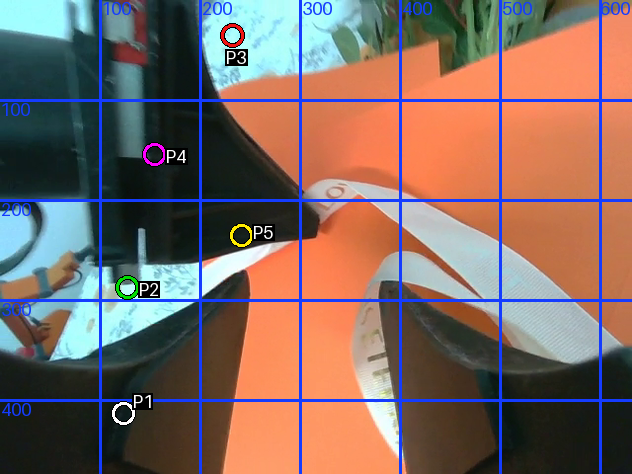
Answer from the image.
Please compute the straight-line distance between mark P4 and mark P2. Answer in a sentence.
It comes to 374 millimetres.
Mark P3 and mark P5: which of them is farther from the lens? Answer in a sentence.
Mark P3, it's more distant.
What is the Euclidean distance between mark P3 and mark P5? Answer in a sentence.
That's roughly 410 millimetres.
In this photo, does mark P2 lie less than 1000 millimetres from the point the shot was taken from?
yes
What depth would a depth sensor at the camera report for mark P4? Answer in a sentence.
That's 129 millimetres.
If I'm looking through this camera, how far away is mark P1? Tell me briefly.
Somewhere near 56 millimetres.
